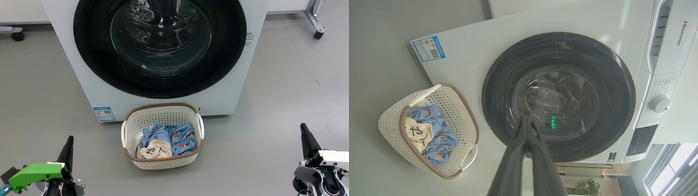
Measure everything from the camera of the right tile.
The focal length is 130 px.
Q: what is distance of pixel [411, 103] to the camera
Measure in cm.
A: Somewhere near 32.5 cm.
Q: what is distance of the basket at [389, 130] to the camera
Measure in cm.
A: Somewhere near 33.2 cm.
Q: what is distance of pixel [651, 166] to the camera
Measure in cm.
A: Somewhere near 294.3 cm.
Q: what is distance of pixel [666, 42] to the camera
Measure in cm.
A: Somewhere near 33.3 cm.
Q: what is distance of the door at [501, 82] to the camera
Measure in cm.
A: Somewhere near 44.1 cm.
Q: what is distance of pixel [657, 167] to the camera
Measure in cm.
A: Somewhere near 284.5 cm.
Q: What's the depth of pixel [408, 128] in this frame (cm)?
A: Pixel [408, 128] sits about 37.0 cm away.
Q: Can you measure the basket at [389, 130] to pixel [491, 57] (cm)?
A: 33.6 cm
